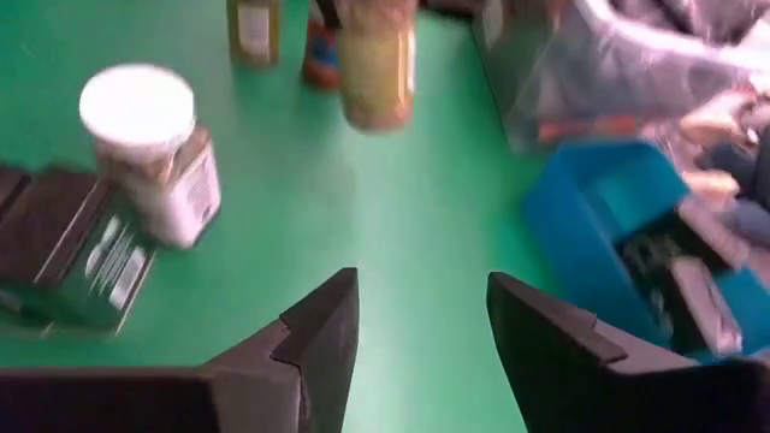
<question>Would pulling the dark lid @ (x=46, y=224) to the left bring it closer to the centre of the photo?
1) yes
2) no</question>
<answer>2)</answer>
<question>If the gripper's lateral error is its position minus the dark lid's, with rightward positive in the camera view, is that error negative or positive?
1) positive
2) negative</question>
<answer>1)</answer>
